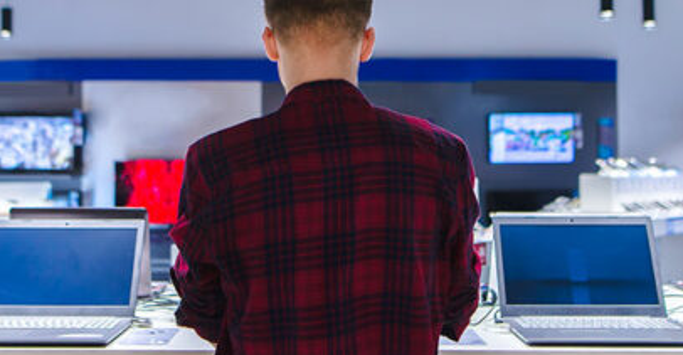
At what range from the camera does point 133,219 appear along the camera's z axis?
6.93 feet

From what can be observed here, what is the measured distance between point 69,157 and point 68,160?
0.04 metres

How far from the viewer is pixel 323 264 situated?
111cm

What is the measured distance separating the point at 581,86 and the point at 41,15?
5176mm

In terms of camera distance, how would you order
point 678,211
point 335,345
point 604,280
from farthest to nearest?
1. point 678,211
2. point 604,280
3. point 335,345

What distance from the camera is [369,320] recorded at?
113cm

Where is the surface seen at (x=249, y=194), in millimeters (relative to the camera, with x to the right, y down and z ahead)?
(-140, 26, 1126)

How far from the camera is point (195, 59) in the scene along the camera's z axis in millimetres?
7065

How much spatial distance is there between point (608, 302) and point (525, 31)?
18.4 feet

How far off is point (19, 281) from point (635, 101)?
21.6 ft

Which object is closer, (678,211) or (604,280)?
(604,280)

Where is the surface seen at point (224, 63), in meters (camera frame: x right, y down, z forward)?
(-1.11, -1.08, 7.04)

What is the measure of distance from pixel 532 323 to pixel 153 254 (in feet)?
7.45

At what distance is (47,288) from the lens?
79.7 inches

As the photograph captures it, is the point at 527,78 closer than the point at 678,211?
No

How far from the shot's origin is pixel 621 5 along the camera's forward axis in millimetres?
7367

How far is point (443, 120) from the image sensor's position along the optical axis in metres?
7.16

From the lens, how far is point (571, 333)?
183 cm

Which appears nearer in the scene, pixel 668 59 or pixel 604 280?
pixel 604 280

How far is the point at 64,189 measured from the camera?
271 inches

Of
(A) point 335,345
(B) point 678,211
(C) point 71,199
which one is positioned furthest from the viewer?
(C) point 71,199

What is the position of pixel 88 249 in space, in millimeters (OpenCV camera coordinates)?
(-710, 203, 2059)

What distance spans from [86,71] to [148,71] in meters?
0.59
